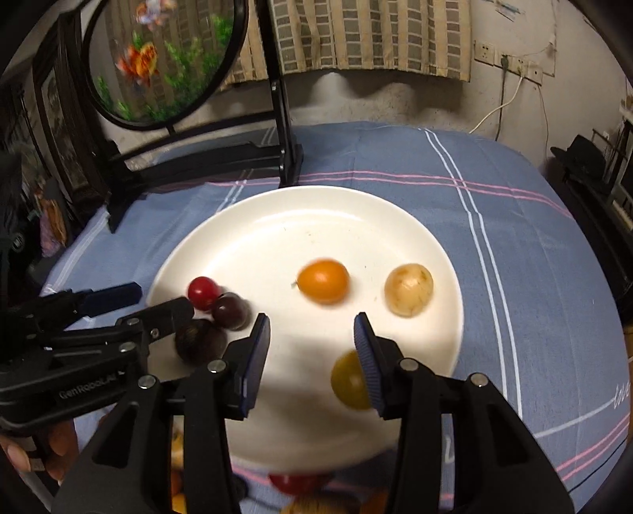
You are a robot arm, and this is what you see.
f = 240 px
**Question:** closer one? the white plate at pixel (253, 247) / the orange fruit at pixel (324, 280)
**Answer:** The orange fruit

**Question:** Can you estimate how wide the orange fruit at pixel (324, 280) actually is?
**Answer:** Around 0.037 m

